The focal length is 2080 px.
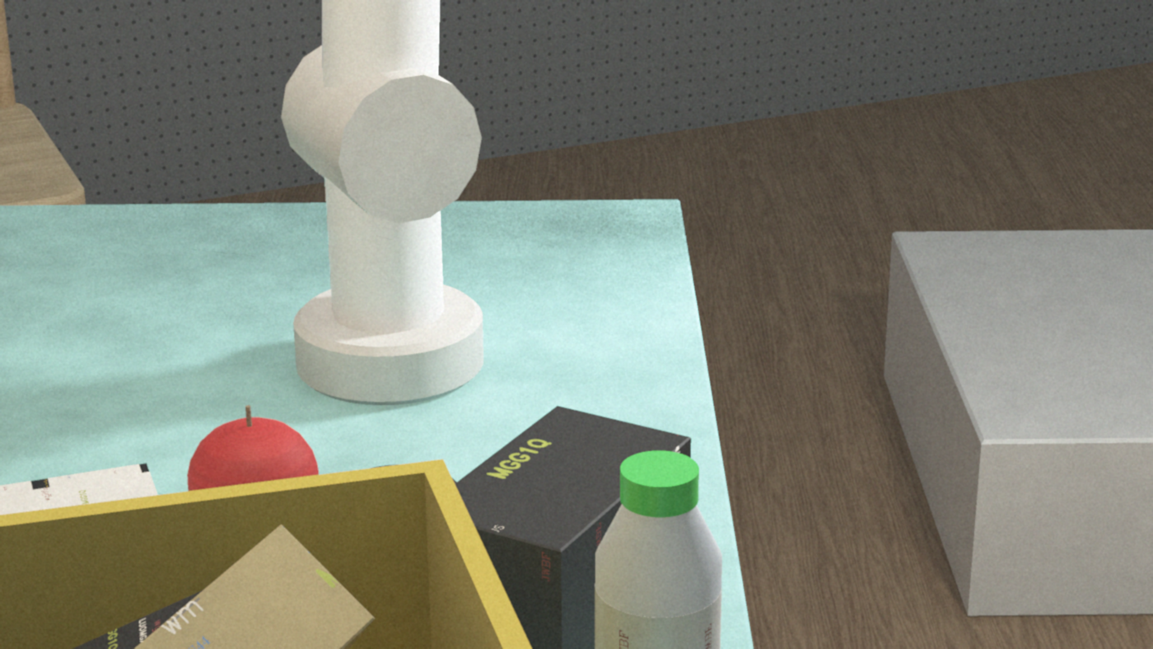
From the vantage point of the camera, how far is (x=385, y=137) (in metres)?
1.078

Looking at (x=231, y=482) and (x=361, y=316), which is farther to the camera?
(x=361, y=316)

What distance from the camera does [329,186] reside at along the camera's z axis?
1120 mm

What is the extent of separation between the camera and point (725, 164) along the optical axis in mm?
3921

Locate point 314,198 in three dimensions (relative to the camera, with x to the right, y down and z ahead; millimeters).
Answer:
(-474, -227, 3756)

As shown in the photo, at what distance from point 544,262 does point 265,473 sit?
401mm

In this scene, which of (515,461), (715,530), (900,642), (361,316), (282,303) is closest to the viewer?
(515,461)

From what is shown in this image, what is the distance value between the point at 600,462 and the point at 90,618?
236 mm

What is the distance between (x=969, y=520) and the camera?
2.397 metres

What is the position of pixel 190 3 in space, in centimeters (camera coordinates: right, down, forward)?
(-67.2, -55.8, 361.5)

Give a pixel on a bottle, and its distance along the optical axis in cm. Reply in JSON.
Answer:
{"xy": [658, 562], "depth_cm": 78.2}

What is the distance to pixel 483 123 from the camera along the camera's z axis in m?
3.929

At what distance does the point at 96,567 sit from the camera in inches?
30.63

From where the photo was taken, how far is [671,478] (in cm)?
78.2

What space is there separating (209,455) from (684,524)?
0.282 metres

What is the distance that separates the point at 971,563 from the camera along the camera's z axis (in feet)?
7.841

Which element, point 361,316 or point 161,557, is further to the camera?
point 361,316

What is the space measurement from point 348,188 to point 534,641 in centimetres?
31.3
